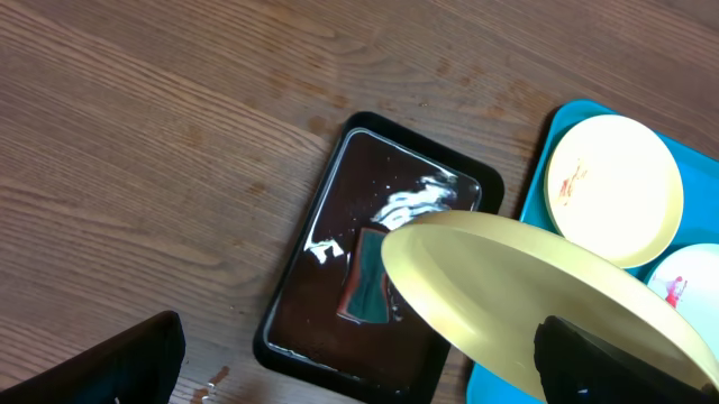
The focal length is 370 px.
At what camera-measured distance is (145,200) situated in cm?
36.8

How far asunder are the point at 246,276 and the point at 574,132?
42.1 cm

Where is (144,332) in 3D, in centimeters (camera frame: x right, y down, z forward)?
(-4.7, 2.8, 7.9)

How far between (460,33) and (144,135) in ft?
1.244

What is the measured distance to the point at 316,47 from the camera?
0.413 metres

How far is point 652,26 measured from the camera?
1.628 feet

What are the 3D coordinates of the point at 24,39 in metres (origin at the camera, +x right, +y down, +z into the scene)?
(-0.337, -0.164, 0.363)

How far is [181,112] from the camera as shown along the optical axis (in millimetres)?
382

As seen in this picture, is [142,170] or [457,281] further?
[142,170]

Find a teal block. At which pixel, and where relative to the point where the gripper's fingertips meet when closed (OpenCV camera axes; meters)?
(365, 285), offset (0.006, 0.056, 0.301)

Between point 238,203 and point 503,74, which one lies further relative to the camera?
point 503,74

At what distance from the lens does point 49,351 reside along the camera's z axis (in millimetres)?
342

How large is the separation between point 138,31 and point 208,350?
0.341 metres

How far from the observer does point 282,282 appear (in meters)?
0.378

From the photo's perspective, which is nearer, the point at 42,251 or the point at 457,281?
the point at 457,281

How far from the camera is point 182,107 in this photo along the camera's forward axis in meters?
0.383

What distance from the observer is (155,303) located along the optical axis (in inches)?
14.24

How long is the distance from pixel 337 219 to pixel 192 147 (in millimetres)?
170
